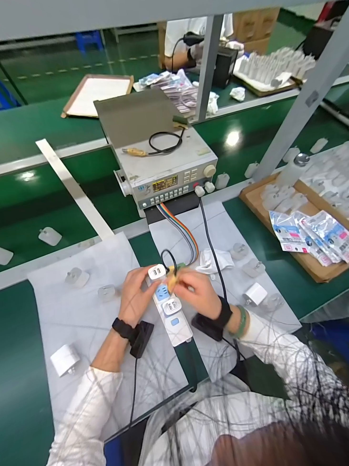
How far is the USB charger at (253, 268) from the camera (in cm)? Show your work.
Opposite edges: (246, 274), (261, 262)
Actual size ≈ 5.4 cm
Apparent size = √((261 - 246)² + (274 - 262)²) = 19 px
Focal length ≈ 170 px
Depth = focal length · actual size / apparent size = 170 · 5.4 / 19 = 48.3 cm
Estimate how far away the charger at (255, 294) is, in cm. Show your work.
Opposite edges: (247, 303), (263, 287)
Actual size ≈ 6.1 cm
Apparent size = √((263 - 247)² + (303 - 287)²) = 23 px
Depth = focal length · actual size / apparent size = 170 · 6.1 / 23 = 45.1 cm
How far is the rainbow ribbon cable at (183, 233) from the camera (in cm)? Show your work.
Opposite edges: (162, 203), (192, 263)
Actual size ≈ 19.4 cm
Apparent size = √((192 - 162)² + (263 - 203)²) = 67 px
Depth = focal length · actual size / apparent size = 170 · 19.4 / 67 = 49.2 cm
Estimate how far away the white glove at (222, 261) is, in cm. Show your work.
Opposite edges: (196, 266), (234, 266)
Actual size ≈ 10.6 cm
Apparent size = 234 - 196 = 38 px
Depth = focal length · actual size / apparent size = 170 · 10.6 / 38 = 47.4 cm
